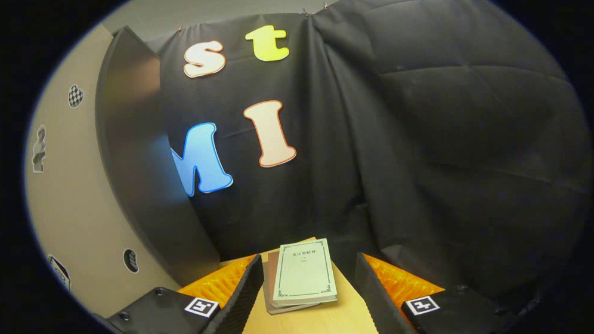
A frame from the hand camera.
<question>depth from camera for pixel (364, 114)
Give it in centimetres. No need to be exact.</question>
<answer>72 cm</answer>
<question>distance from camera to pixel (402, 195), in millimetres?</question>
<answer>632 mm</answer>
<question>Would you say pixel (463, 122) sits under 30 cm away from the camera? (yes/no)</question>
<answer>no</answer>
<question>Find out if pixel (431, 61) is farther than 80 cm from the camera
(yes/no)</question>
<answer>no</answer>
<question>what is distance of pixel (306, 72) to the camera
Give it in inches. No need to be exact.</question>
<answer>33 in</answer>
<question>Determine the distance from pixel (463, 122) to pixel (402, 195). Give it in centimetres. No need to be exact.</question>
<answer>38 cm</answer>
